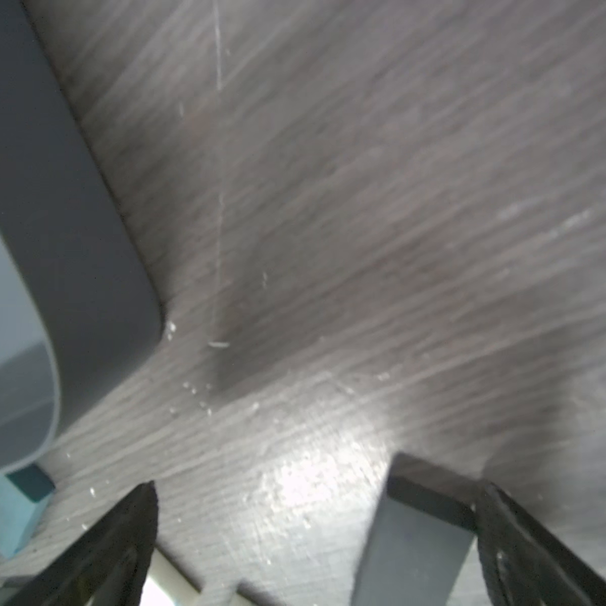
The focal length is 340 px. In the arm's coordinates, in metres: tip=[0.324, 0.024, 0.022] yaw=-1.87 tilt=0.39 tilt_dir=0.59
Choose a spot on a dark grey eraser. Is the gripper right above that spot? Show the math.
Dark grey eraser: at (418, 531)
Where the gripper would land: (338, 467)
Error right in the image: about 0.025 m
Error up in the image: about -0.011 m
Image right, in the arm's axes = (cos(yaw), sin(yaw)) = (cos(-1.87), sin(-1.87)) = (-0.295, -0.956)
Image up, in the arm's axes = (-sin(yaw), cos(yaw)) = (0.956, -0.295)
Move = error right * image right + error up * image up = 0.025 * (-0.295, -0.956) + (-0.011) * (0.956, -0.295) = (-0.018, -0.021) m
Target = tip + move = (0.324, 0.024) + (-0.018, -0.021) = (0.306, 0.003) m
Length of the move = sqrt((-0.018)^2 + (-0.021)^2) = 0.028 m
Lined up (within 0.02 m)? 0.028 >= 0.02, so no
